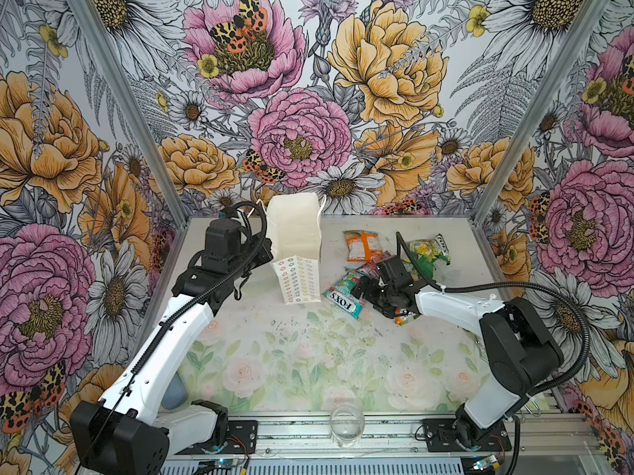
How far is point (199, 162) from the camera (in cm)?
107.8
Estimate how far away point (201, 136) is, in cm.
100.7
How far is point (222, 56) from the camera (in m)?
0.835
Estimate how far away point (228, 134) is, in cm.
100.3
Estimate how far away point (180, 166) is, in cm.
109.4
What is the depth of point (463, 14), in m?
0.769
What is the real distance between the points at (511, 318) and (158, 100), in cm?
104.6
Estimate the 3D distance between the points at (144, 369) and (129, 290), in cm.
60.2
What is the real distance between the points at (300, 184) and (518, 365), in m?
0.882
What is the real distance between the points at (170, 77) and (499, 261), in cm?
124.3
